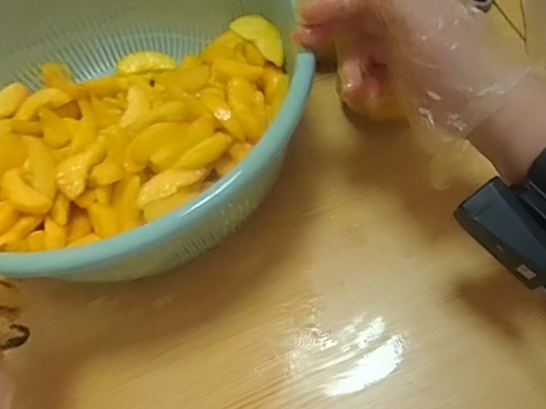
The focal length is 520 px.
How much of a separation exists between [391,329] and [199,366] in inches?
5.86

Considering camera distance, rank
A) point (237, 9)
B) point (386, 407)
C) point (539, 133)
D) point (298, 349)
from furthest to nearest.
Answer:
point (237, 9) → point (298, 349) → point (386, 407) → point (539, 133)

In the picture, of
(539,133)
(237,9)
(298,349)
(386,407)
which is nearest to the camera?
(539,133)

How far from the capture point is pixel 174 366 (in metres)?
0.401

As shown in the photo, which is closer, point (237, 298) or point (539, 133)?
point (539, 133)

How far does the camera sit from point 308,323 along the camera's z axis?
399 millimetres

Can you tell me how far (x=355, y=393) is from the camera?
14.18 inches

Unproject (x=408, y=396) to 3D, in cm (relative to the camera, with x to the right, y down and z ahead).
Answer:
(9.7, 13.8, 35.2)

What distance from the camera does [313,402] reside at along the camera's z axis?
365 mm

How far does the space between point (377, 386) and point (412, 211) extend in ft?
0.471

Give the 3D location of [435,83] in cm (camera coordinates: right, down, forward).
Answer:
(10.0, -7.3, 31.1)

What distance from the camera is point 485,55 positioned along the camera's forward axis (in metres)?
0.301

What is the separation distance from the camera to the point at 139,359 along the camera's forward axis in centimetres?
40.6

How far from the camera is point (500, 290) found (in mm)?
366

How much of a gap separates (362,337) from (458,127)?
0.170 metres

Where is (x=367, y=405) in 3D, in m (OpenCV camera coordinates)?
(0.068, 0.144, 0.354)

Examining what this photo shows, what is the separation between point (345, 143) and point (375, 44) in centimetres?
11.9

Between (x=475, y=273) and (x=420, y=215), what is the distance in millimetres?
66

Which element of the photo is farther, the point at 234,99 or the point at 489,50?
the point at 234,99

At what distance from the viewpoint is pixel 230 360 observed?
0.397 meters

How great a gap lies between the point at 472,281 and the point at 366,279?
0.273ft

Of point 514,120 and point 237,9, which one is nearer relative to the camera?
point 514,120

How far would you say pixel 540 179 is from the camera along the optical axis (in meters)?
0.292
